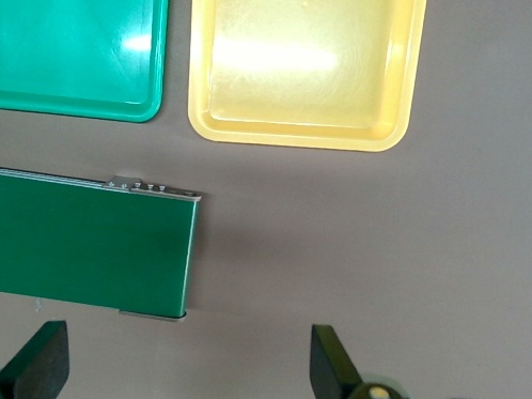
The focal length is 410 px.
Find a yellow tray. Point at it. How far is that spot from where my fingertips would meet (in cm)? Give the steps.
Where the fingertips would meet: at (193, 334), depth ≈ 16.4 cm
Yellow tray: at (309, 13), depth ≈ 49.6 cm
Ahead = object depth − fingertip depth = 49.6 − 16.4 = 33.2 cm
Right of the fingertips ≈ 11.8 cm
Down from the fingertips ≈ -26.5 cm
Distance = √(ahead² + right² + down²) = √(33.2² + 11.8² + (-26.5)²) = 44.1 cm
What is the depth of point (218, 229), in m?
0.56
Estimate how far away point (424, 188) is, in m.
0.53
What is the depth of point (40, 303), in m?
0.59
